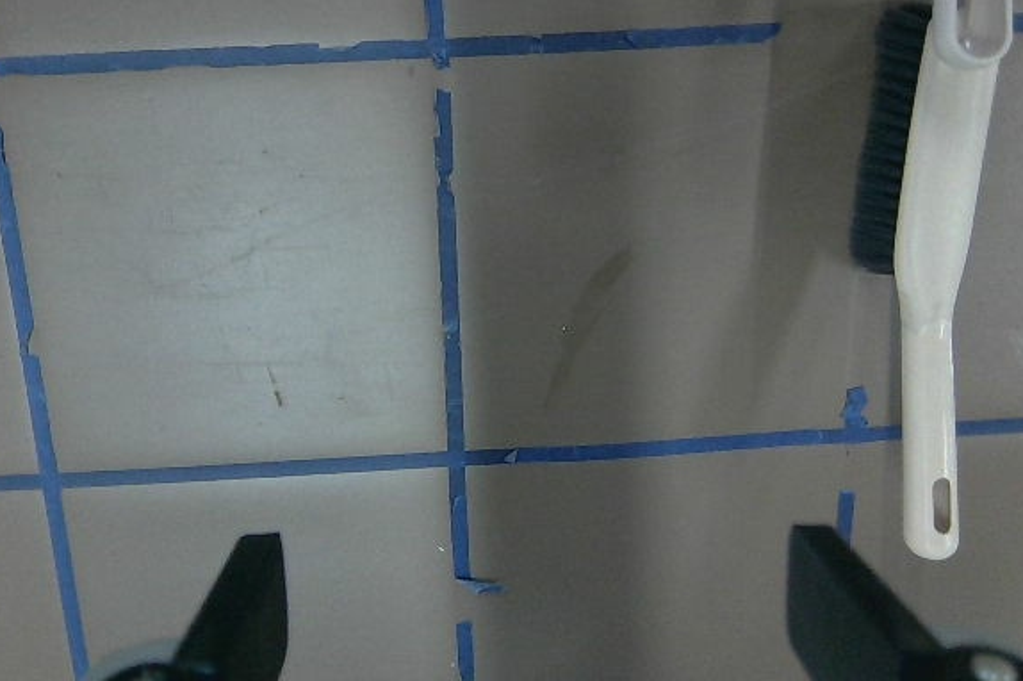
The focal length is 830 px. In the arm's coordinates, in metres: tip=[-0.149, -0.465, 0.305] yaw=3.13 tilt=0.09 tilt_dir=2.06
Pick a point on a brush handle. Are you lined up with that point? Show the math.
Brush handle: at (954, 97)
Spot straight below the gripper: (467, 253)
Offset right in the picture: about 0.237 m
Offset up in the picture: about 0.082 m
Picture right, in the arm's axes = (cos(yaw), sin(yaw)) = (cos(3.13), sin(3.13)) = (-1.000, 0.012)
Picture up, in the arm's axes = (-sin(yaw), cos(yaw)) = (-0.012, -1.000)
Move = offset right * picture right + offset up * picture up = 0.237 * (-1.000, 0.012) + 0.082 * (-0.012, -1.000) = (-0.238, -0.079) m
Goal = tip + move = (-0.149, -0.465) + (-0.238, -0.079) = (-0.387, -0.544) m
Distance to move = sqrt((-0.238)^2 + (-0.079)^2) = 0.251 m
Lined up (within 0.02 m)? 0.251 >= 0.02, so no
